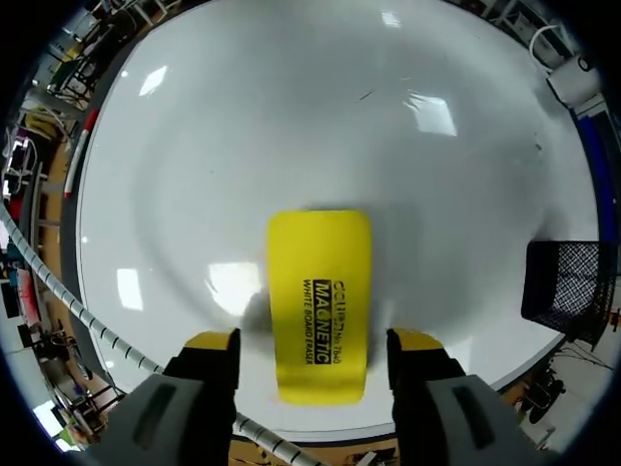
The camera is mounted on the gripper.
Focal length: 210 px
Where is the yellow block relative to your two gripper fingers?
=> Between the two fingers
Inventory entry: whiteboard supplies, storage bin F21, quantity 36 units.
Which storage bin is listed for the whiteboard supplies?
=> Bin F21
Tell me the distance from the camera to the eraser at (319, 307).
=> 0.097 meters
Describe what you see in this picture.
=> A yellow magnetic whiteboard eraser is on a glossy white surface between your gripper fingers, with a black mesh basket at the right and a cluttered room around the edges.
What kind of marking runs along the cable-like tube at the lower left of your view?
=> The pale tube has dark stripes repeating along its length.
